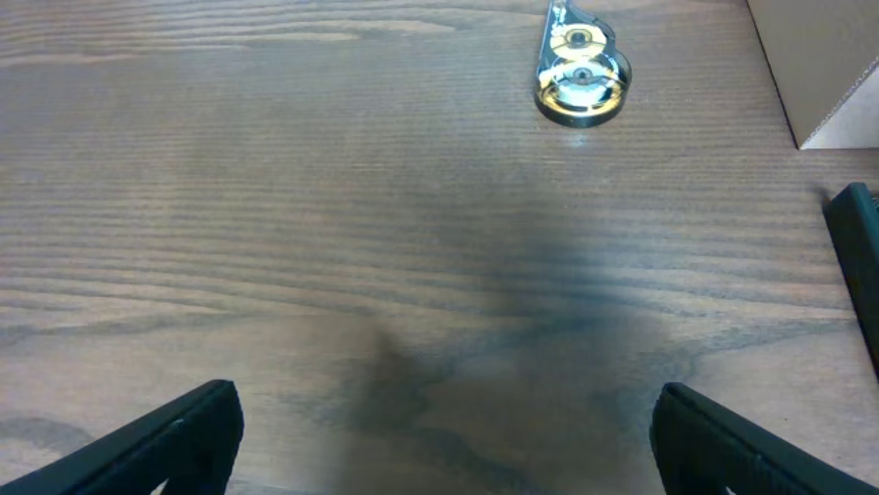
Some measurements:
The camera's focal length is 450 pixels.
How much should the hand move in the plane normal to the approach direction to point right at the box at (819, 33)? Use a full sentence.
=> To center the box at (819, 33) on the tool axis, the gripper moves 157 mm to the right and 71 mm up.
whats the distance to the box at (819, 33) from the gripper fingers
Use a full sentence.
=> Measured from the fingertips, the box is 219 mm away.
